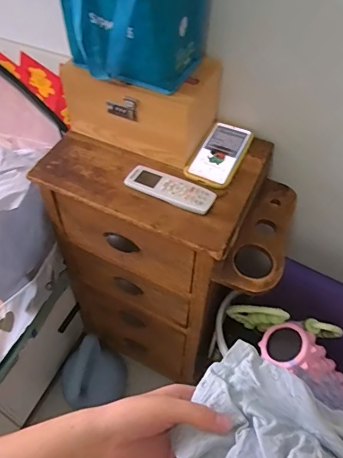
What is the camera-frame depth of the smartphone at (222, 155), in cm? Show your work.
Edges: (235, 126), (204, 183)
Physical size across the view ≈ 12.5 cm
Size in the image = √((235 − 204)² + (183 − 126)²) = 65 px
Focal length ≈ 400 px
Depth = focal length × physical size / size in the image = 400 × 12.5 / 65 = 76.9 cm
